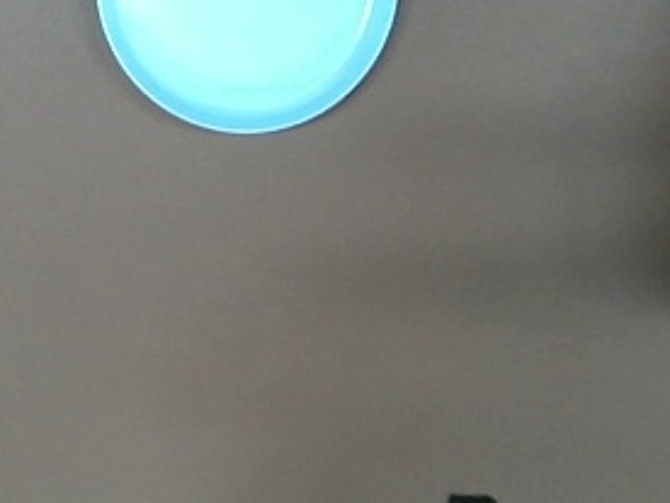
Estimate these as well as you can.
[request] Can you tell if the surface at column 6, row 217 is more than 38 centimetres away from the camera? Return a boolean.
[reply] true
[request] Give me the range from the camera to the surface at column 175, row 261. No need to be exact. Say it as you would aloud.
[reply] sixty-two centimetres
[request] Checking: how far is the surface at column 460, row 487 from my camera right now? No need to be exact. Say it as you would aloud.
[reply] sixty-eight centimetres
[request] How distant is the surface at column 6, row 217 from the surface at column 491, row 151? No need to be exact. Say it as you would aloud.
[reply] thirty-two centimetres
[request] How far are the surface at column 360, row 61 and the surface at column 474, row 346 from each other? No need to be exact. Say it as you would aloud.
[reply] twenty-one centimetres
[request] please estimate depth for the surface at column 491, row 151
No need to be exact. Say it as you would aloud.
[reply] sixty-two centimetres
[request] the depth at the surface at column 226, row 108? No need to be exact. Say it as you would aloud.
[reply] fifty-nine centimetres
